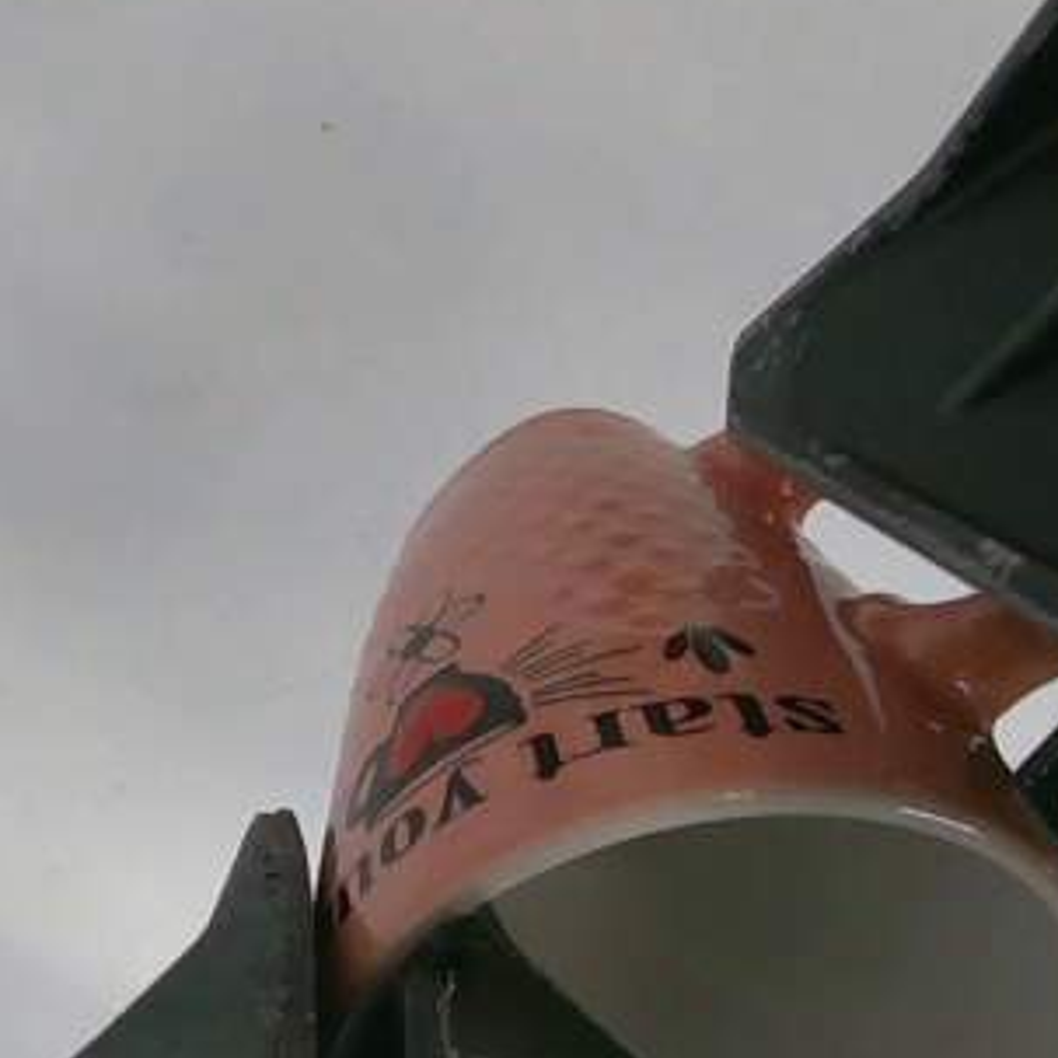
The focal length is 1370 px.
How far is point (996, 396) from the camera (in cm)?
9.9
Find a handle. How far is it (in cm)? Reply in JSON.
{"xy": [972, 644], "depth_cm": 11.7}
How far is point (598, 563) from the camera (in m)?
0.128
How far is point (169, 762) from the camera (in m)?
0.375
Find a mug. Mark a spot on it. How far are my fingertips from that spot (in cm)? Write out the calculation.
Where the fingertips would meet: at (372, 851), depth ≈ 14.9 cm
Mug: at (707, 773), depth ≈ 10.3 cm
Ahead = object depth - fingertip depth = 10.3 - 14.9 = -4.6 cm
Right of the fingertips ≈ 2.6 cm
Down from the fingertips ≈ -1.1 cm
Distance = √(ahead² + right² + down²) = √((-4.6)² + 2.6² + (-1.1)²) = 5.4 cm
